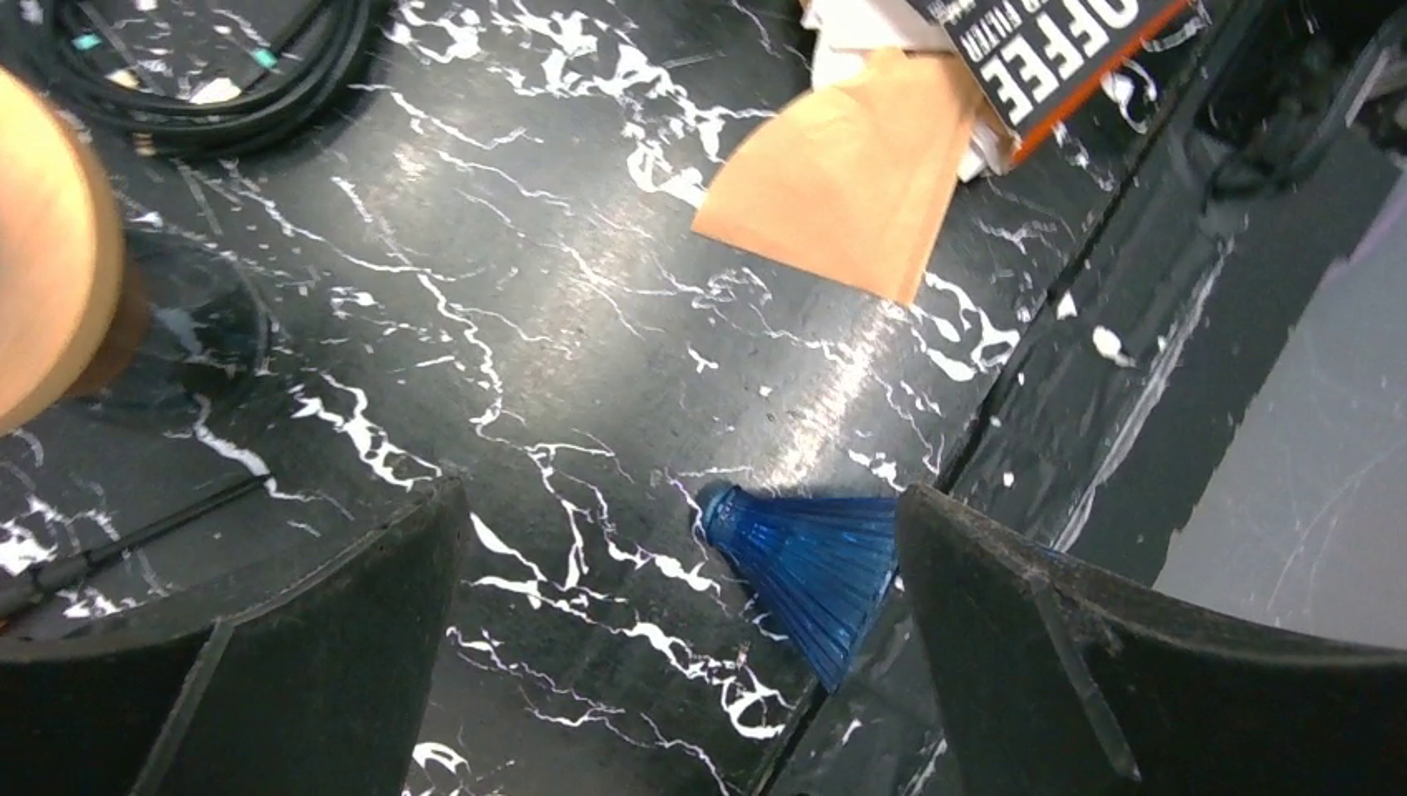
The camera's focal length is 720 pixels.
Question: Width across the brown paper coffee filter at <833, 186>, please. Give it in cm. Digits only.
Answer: 9.7

